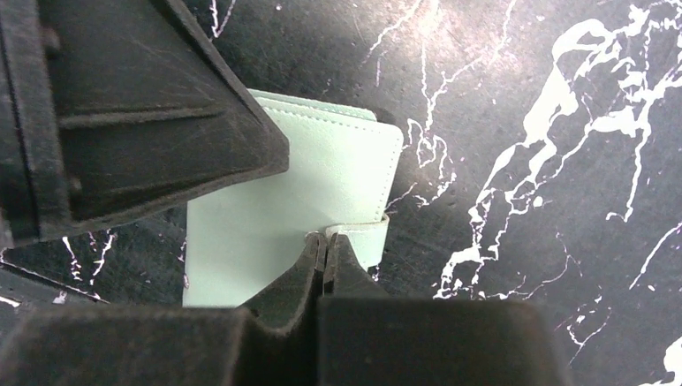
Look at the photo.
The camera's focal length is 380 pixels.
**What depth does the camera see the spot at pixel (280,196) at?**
Its depth is about 6.2 in.

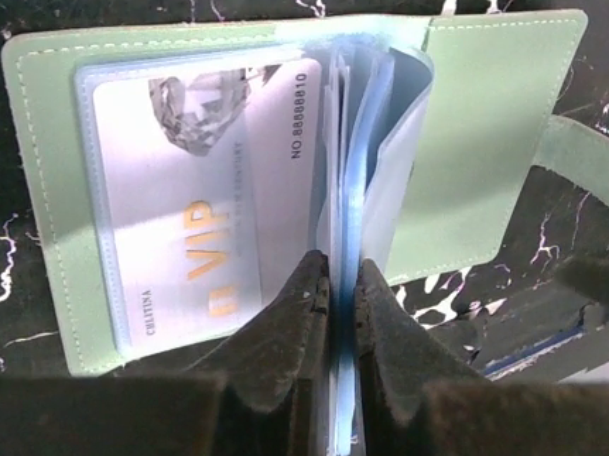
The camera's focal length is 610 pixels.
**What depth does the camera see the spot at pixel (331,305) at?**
Its depth is about 4.8 in.

